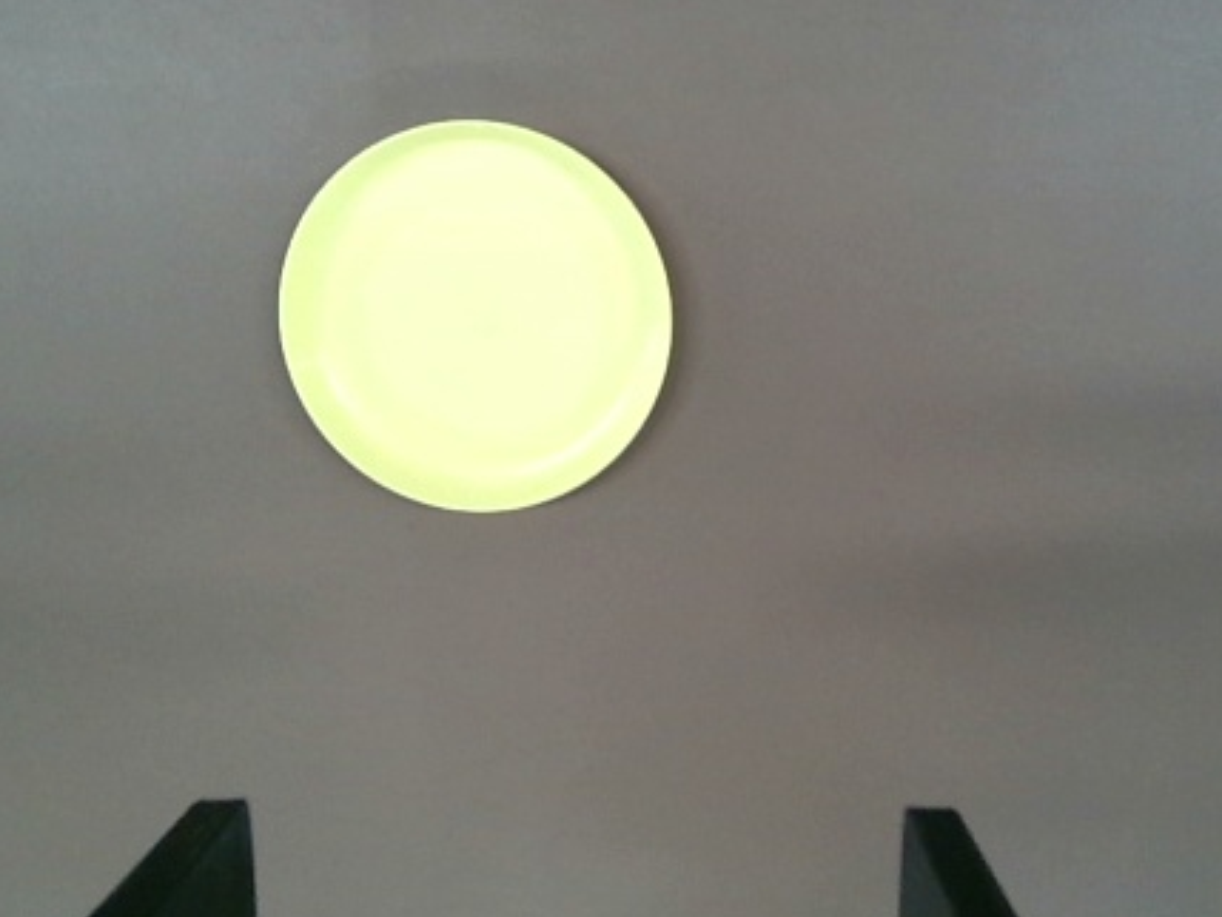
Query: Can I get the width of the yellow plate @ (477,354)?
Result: 184 millimetres
